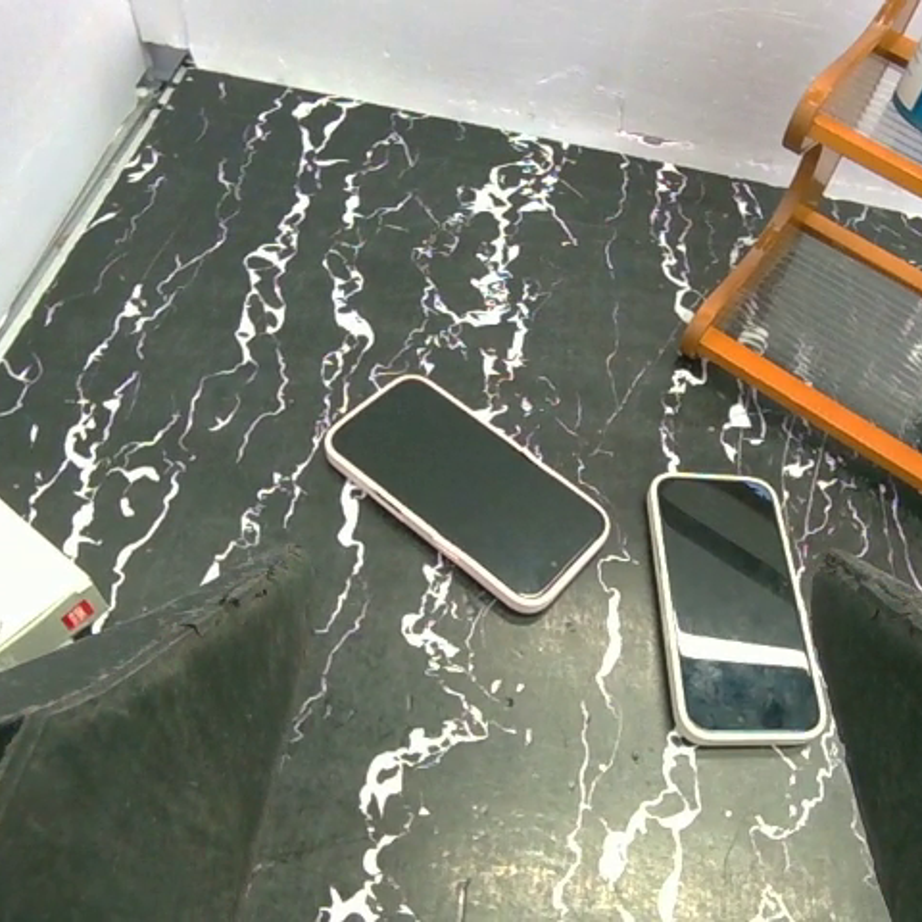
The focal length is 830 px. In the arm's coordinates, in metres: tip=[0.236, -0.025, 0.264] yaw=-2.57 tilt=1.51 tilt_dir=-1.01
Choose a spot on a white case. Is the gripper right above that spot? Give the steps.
White case: pixel (525, 604)
Where the gripper would land: (457, 854)
Gap right in the picture ≈ 0.023 m
Gap up in the picture ≈ 0.114 m
Picture right, in the arm's axes = (cos(yaw), sin(yaw)) = (cos(-2.57), sin(-2.57)) = (-0.841, -0.541)
Picture up, in the arm's axes = (-sin(yaw), cos(yaw)) = (0.541, -0.841)
Move = gap right × picture right + gap up × picture up = 0.023 × (-0.841, -0.541) + 0.114 × (0.541, -0.841) = (0.042, -0.108) m
Target = tip + move = (0.236, -0.025) + (0.042, -0.108) = (0.278, -0.133) m
Distance to move = √(0.042² + (-0.108)²) = 0.116 m
Lined up (within 0.02 m)? 0.116 ≥ 0.02, so no
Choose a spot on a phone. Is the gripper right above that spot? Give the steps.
Phone: pixel (513, 523)
Where the gripper would land: (457, 854)
Gap right in the picture ≈ 0.015 m
Gap up in the picture ≈ 0.159 m
Picture right, in the arm's axes = (cos(yaw), sin(yaw)) = (cos(-2.57), sin(-2.57)) = (-0.841, -0.541)
Picture up, in the arm's axes = (-sin(yaw), cos(yaw)) = (0.541, -0.841)
Move = gap right × picture right + gap up × picture up = 0.015 × (-0.841, -0.541) + 0.159 × (0.541, -0.841) = (0.073, -0.142) m
Target = tip + move = (0.236, -0.025) + (0.073, -0.142) = (0.309, -0.167) m
Distance to move = √(0.073² + (-0.142)²) = 0.160 m
Lined up (within 0.02 m)? 0.160 ≥ 0.02, so no
